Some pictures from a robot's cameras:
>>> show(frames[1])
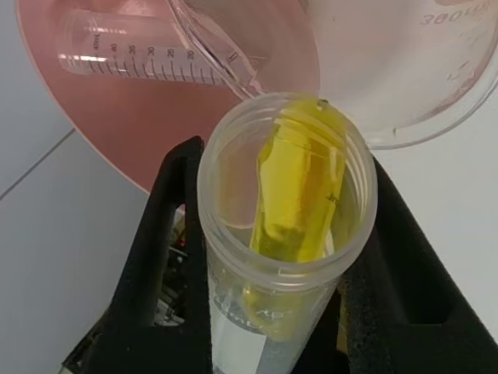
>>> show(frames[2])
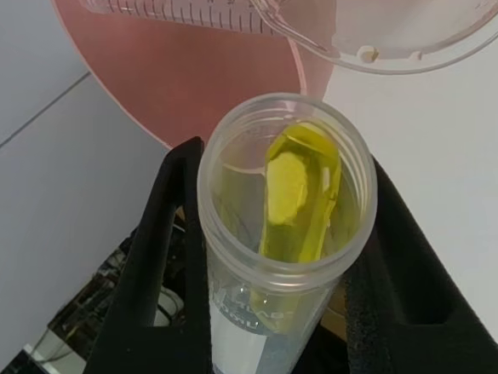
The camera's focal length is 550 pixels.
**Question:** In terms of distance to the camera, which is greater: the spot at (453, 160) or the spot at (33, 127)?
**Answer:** spot at (33, 127)

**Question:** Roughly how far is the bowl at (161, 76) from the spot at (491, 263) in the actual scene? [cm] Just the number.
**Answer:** 22.4

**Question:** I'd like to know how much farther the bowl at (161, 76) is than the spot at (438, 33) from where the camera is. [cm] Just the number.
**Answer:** 17.5

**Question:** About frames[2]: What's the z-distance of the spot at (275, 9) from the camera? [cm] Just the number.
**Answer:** 15.5

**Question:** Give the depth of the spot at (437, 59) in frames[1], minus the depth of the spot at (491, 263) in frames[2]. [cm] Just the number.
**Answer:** -10.5

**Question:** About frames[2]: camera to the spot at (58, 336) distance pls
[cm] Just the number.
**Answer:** 245.8

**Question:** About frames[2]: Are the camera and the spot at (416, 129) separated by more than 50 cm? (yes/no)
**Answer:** no

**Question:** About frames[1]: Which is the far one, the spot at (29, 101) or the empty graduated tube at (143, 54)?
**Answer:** spot at (29, 101)

